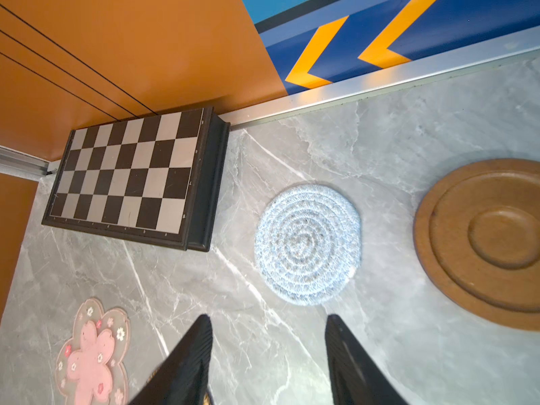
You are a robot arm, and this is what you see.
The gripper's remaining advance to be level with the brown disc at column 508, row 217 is 0.079m.
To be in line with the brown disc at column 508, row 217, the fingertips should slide 0.171m right.
